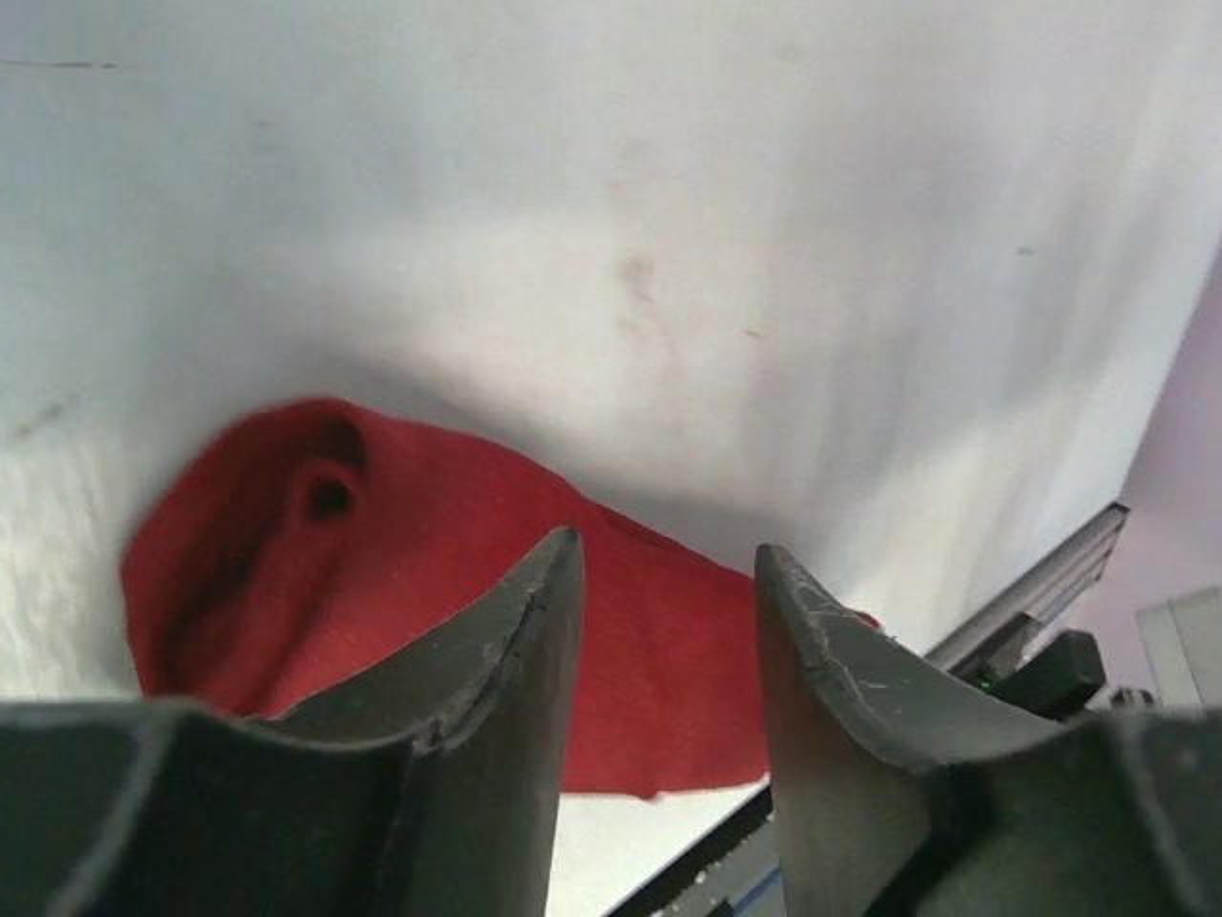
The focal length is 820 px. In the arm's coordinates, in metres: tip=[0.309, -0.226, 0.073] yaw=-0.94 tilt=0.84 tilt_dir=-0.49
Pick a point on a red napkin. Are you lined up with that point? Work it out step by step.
Red napkin: pixel (348, 516)
Where the gripper would land if lowered vertically: (495, 453)
Error right in the image ≈ -0.037 m
Error up in the image ≈ 0.004 m
Image right, in the arm's axes = (cos(yaw), sin(yaw)) = (cos(-0.94), sin(-0.94)) = (0.590, -0.808)
Image up, in the arm's axes = (-sin(yaw), cos(yaw)) = (0.808, 0.590)
Move = error right × image right + error up × image up = -0.037 × (0.590, -0.808) + 0.004 × (0.808, 0.590) = (-0.019, 0.032) m
Goal = tip + move = (0.309, -0.226) + (-0.019, 0.032) = (0.290, -0.194) m
Distance to move = √((-0.019)² + 0.032²) = 0.037 m
Lined up (within 0.02 m)? 0.037 ≥ 0.02, so no
